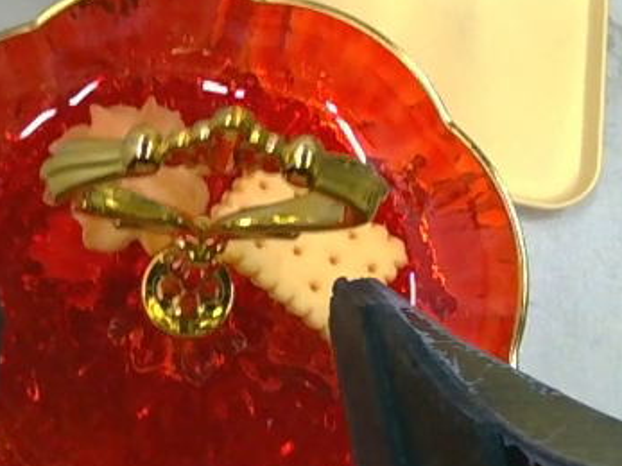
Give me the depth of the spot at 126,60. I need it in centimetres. 18.6 centimetres
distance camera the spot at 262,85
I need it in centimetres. 19.4 centimetres
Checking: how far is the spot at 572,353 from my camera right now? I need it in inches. 17.6 inches
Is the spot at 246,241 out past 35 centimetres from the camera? No
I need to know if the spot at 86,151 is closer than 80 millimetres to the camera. No
